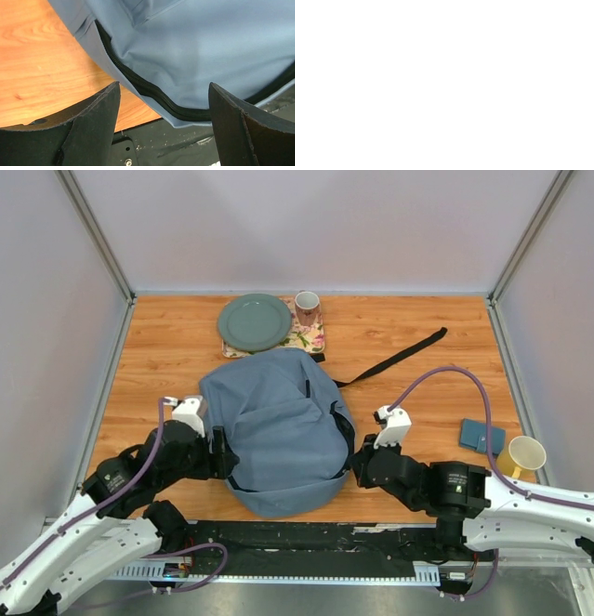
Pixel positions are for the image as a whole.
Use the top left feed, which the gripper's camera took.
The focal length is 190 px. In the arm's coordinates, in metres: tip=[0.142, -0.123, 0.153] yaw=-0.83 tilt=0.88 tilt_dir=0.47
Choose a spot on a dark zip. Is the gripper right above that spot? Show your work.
Dark zip: at (128, 76)
Spot straight below the gripper: (148, 76)
Gap right in the image: about -0.023 m
Gap up in the image: about 0.002 m
Image right, in the arm's axes = (cos(yaw), sin(yaw)) = (cos(-0.83), sin(-0.83)) = (0.675, -0.738)
Image up, in the arm's axes = (-sin(yaw), cos(yaw)) = (0.738, 0.675)
Move = gap right * image right + gap up * image up = -0.023 * (0.675, -0.738) + 0.002 * (0.738, 0.675) = (-0.014, 0.018) m
Target = tip + move = (0.142, -0.123) + (-0.014, 0.018) = (0.128, -0.105) m
Distance to move = sqrt((-0.014)^2 + 0.018^2) = 0.023 m
Lined up (within 0.02 m)? 0.023 >= 0.02, so no
